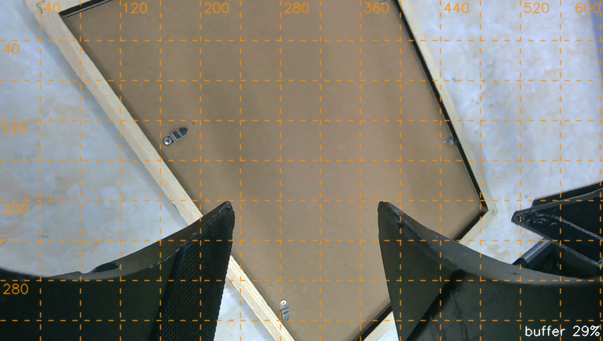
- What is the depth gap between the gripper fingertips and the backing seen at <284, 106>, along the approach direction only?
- around 17.3 cm
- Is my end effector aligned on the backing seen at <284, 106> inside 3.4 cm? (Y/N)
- N
